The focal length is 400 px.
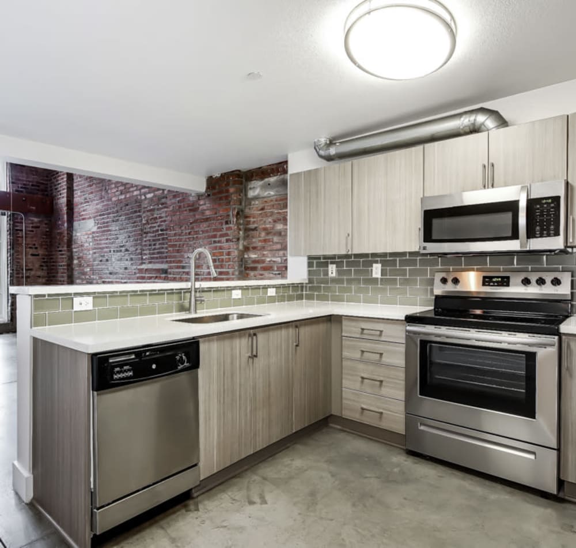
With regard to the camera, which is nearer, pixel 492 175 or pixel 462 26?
pixel 462 26

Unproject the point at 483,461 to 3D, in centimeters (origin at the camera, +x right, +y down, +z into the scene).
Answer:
(114, 109, 232)

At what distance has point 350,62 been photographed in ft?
7.64

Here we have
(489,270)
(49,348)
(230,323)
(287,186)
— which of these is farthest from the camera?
(287,186)

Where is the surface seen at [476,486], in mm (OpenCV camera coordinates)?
(1077, 1216, 2279)

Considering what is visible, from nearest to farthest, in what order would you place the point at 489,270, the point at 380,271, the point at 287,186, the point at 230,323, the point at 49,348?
the point at 49,348 → the point at 230,323 → the point at 489,270 → the point at 380,271 → the point at 287,186

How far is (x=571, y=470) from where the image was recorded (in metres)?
2.09

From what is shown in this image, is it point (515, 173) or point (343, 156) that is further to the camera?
point (343, 156)

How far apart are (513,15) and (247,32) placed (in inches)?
50.7

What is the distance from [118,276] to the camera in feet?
21.5

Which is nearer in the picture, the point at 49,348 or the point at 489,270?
the point at 49,348

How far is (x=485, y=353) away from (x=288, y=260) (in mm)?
2268

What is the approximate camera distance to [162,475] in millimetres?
1938

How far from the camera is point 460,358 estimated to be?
2432mm

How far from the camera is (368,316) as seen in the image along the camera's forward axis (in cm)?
284

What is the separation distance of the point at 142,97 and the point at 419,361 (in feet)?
8.65

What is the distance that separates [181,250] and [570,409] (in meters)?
4.65

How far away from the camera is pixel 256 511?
2.03 meters

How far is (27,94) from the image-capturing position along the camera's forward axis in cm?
280

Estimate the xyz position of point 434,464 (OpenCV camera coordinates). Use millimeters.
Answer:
(939, 1216, 2549)

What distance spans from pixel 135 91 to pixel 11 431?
2.70 m

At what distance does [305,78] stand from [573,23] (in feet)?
4.65

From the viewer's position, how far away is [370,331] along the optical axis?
2865 mm
